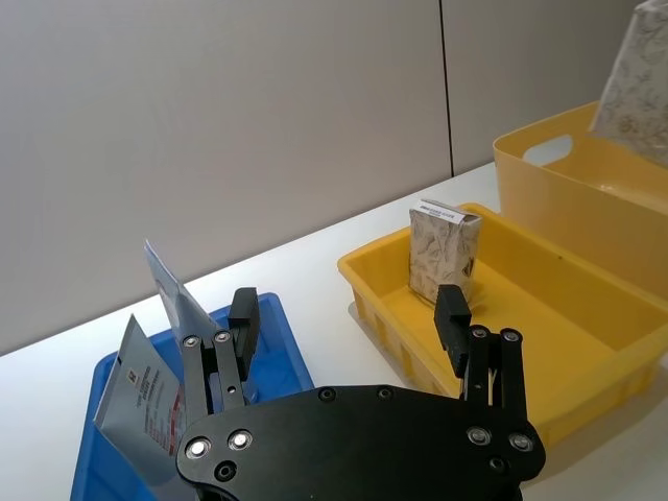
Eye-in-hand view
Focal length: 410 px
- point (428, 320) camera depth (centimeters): 42
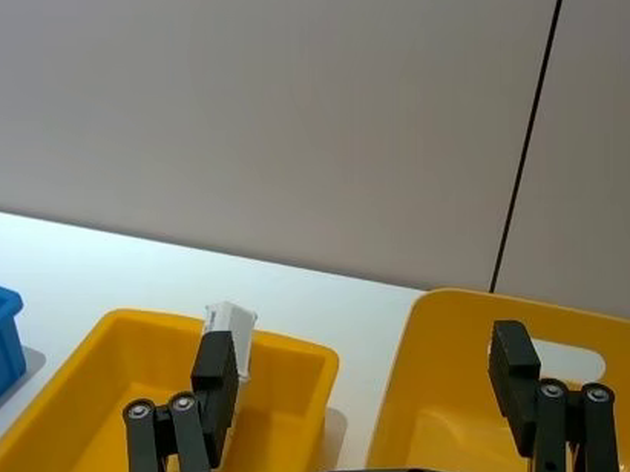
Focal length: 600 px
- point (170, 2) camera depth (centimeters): 50
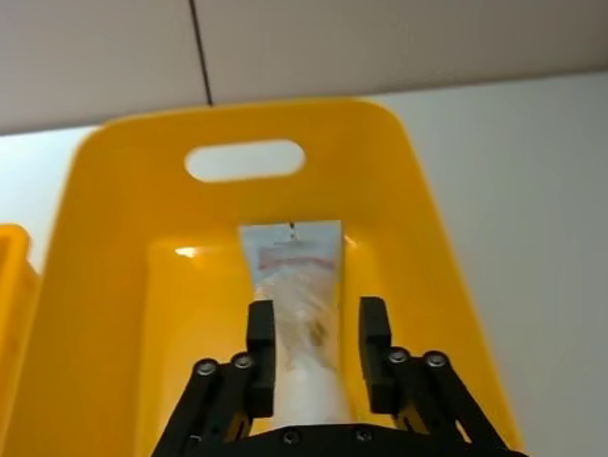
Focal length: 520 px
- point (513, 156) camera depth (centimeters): 47
